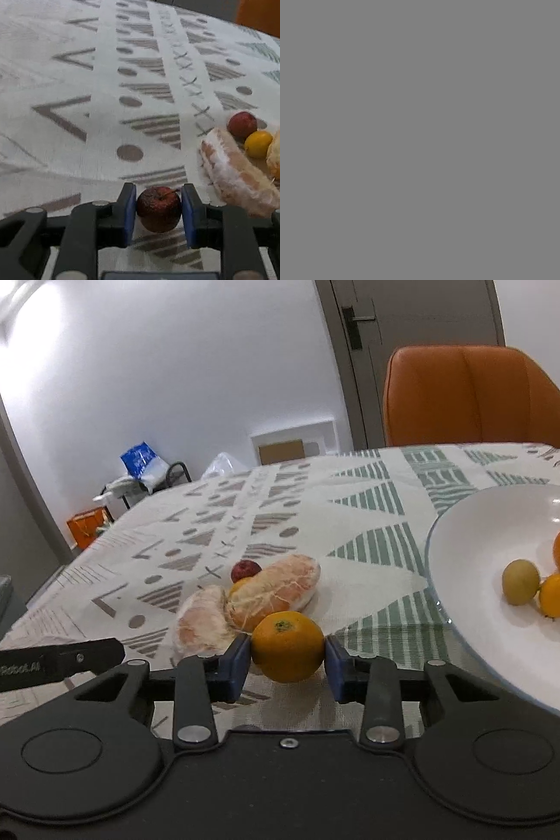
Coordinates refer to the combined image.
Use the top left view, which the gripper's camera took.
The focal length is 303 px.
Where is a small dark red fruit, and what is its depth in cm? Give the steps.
Pixel: (158, 210)
Edges: (158, 186), (158, 233)
Size in the image = 233 - 186 = 47 px
True size ~ 2.2 cm
Distance = focal length * true size / size in the image = 303 * 2.2 / 47 = 14.2 cm
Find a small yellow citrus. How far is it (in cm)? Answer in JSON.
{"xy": [258, 144], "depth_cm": 23.1}
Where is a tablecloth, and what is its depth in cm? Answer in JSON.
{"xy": [1, 76], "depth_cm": 22.7}
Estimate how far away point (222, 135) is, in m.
0.234
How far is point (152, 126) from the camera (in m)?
0.230
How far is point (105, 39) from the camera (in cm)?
32.2
